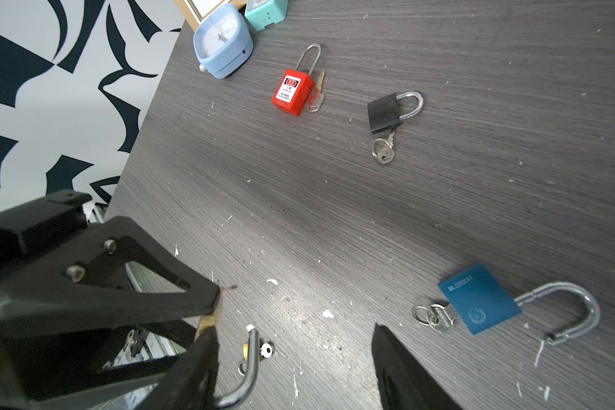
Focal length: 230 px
Query: Pulled directly away from the camera, would the blue padlock @ <478, 299> lead the way ahead of the red padlock @ <291, 91>?
Result: no
Query: Scanning the image like a line of Arabic text, which would you come to first, the blue padlock @ <478, 299> or the red padlock @ <291, 91>?
Result: the blue padlock
Query: To crop the blue padlock @ <478, 299> out of the photo while keeping the closed black padlock @ <383, 112>, which edge should you trim from: bottom or top?
Result: bottom
Query: If the arm is centered on the blue padlock @ <478, 299> and needs to be centered on the closed black padlock @ <383, 112>, does it move right or left in the camera view?
Result: left
Query: If this were one lens of a stereo pair, which would show the larger disparity between left and right images: the red padlock @ <291, 91> or the blue padlock @ <478, 299>?
Result: the blue padlock
